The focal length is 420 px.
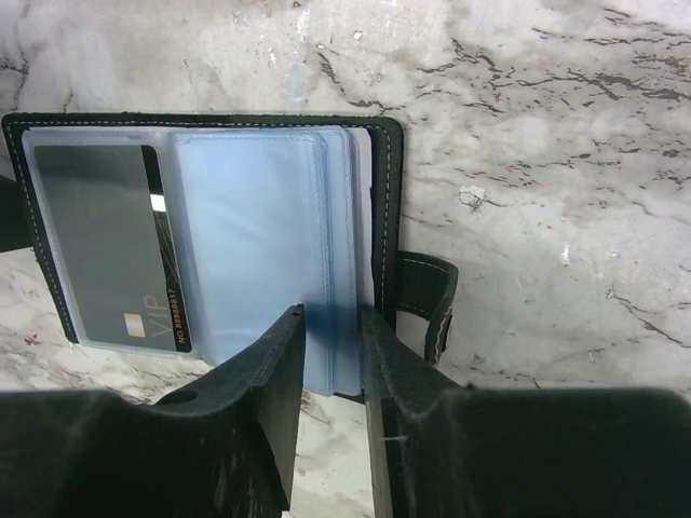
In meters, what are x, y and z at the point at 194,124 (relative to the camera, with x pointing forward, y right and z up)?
(0.147, -0.054, 0.048)

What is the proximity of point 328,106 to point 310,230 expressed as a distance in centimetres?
3.9

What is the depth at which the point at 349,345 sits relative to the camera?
0.500ft

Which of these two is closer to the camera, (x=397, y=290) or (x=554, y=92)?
(x=554, y=92)

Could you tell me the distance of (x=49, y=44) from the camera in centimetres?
16.1

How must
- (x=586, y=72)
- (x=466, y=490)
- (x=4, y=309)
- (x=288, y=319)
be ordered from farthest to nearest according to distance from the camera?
1. (x=4, y=309)
2. (x=288, y=319)
3. (x=586, y=72)
4. (x=466, y=490)

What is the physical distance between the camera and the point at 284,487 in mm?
103

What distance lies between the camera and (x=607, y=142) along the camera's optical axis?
110mm

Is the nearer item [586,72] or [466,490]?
[466,490]

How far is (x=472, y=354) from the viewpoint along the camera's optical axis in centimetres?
14.5

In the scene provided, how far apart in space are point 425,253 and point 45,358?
0.231m

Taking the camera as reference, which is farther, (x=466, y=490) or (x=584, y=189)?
(x=584, y=189)

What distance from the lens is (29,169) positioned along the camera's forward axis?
165mm

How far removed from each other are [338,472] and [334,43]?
17.1cm

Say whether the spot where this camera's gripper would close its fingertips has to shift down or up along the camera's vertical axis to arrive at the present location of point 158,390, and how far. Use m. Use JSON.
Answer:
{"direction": "down", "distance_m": 0.046}

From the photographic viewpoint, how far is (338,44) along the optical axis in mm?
125

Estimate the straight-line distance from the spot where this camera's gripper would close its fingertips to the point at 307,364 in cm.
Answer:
2.4

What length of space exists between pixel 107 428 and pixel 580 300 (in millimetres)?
128

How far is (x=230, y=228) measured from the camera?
14.9 cm

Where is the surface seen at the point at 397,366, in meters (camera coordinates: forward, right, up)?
(0.090, 0.010, -0.022)

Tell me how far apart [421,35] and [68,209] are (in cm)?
14.7

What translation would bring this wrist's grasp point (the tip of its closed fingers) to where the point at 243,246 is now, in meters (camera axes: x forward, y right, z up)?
(0.001, -0.031, 0.025)

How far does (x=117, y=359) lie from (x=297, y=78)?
17.2cm

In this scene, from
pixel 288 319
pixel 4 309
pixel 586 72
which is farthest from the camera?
pixel 4 309

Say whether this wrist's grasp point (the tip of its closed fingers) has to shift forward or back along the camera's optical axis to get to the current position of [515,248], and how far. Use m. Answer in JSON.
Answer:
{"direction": "back", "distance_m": 0.021}

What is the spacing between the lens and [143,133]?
147mm

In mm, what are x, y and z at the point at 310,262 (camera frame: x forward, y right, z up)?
(143, -13, 0)
